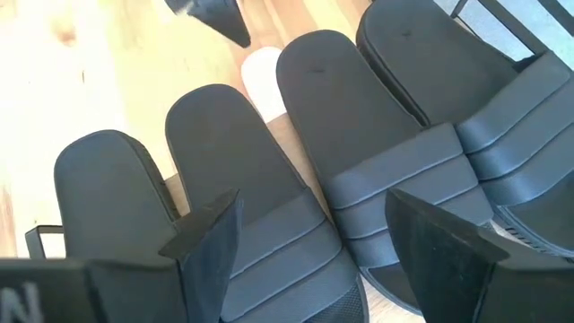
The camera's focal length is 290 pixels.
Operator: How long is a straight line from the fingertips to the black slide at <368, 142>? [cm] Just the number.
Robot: 11.6
